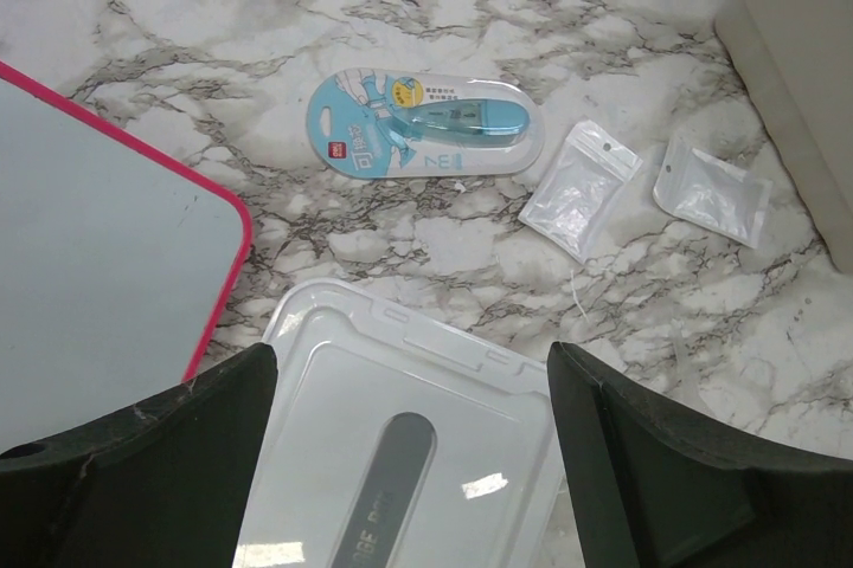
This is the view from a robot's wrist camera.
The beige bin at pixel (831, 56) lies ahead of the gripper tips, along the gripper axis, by 25.5 cm.
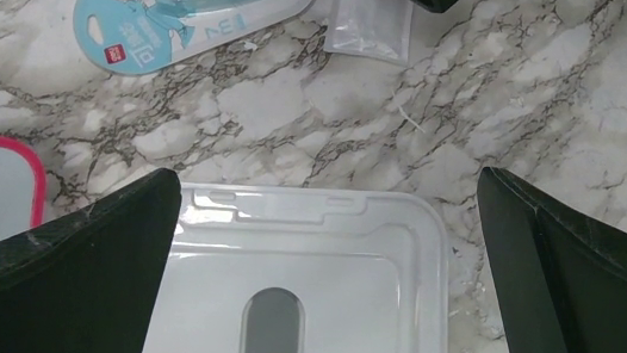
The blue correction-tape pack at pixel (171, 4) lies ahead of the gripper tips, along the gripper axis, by 19.4 cm.
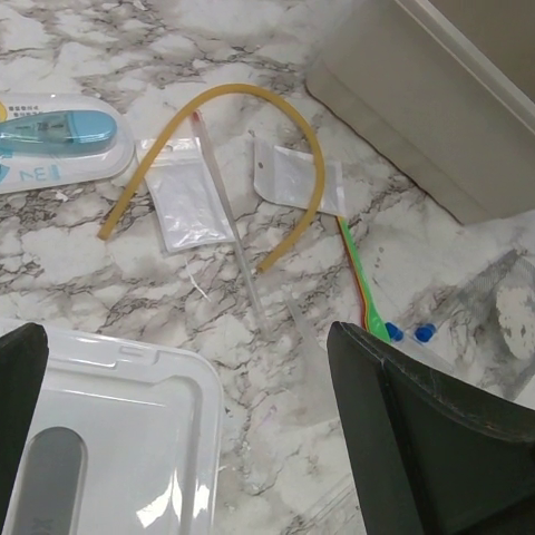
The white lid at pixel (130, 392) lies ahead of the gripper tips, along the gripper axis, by 6.1 cm.
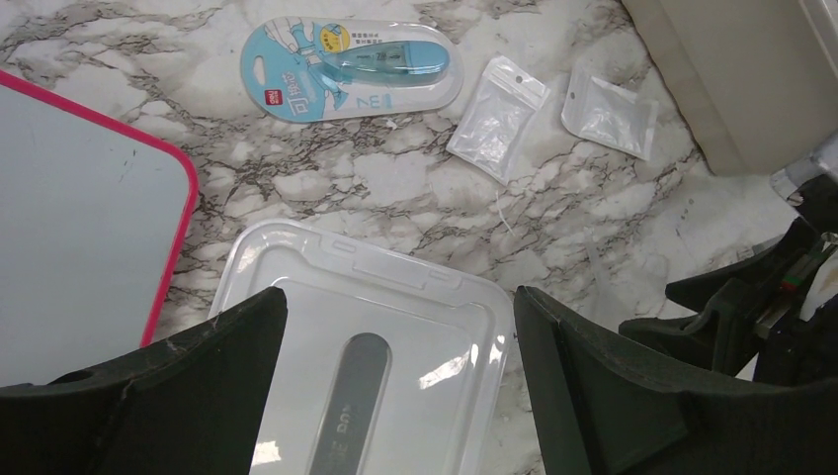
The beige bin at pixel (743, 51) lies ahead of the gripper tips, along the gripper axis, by 23.8 cm.
